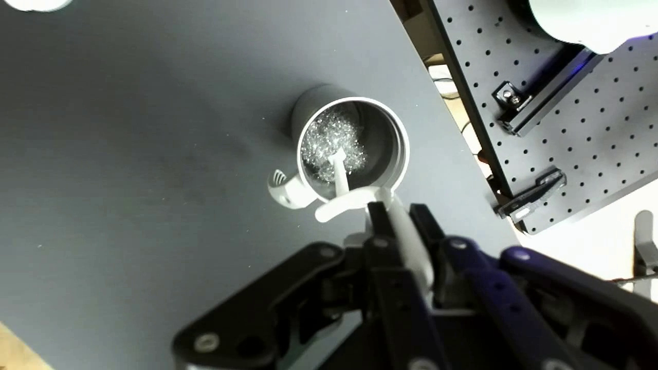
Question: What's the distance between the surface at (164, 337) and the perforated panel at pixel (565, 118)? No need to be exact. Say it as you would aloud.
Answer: Six hundred sixty-seven millimetres.

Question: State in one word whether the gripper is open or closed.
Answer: Closed

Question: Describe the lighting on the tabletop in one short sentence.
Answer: The tabletop is dimly and unevenly lit, with darker shadowed patches.

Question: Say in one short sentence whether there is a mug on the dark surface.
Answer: Yes, there is a mug on the dark surface.

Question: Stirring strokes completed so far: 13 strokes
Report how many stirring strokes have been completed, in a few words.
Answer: 13 strokes

